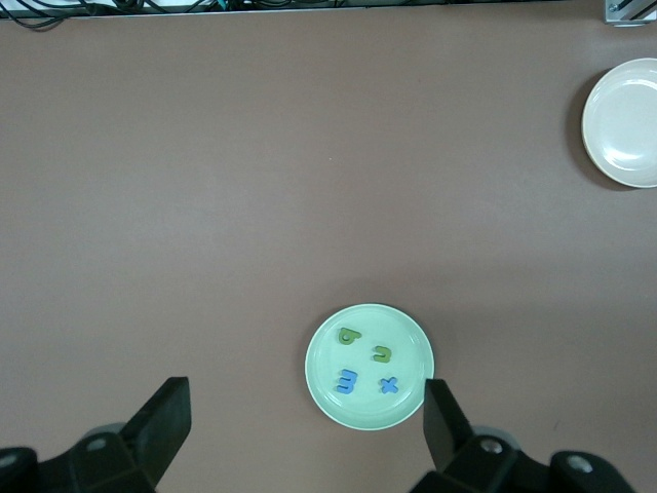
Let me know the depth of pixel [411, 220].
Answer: 63.7 cm.
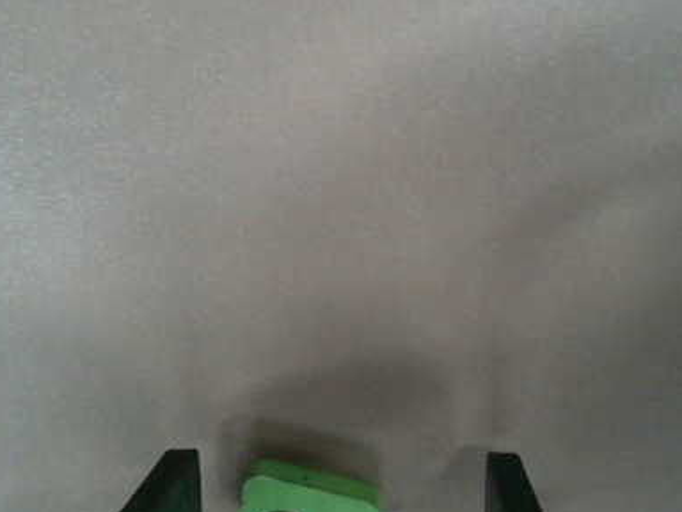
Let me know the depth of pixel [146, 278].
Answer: 15.8 cm.
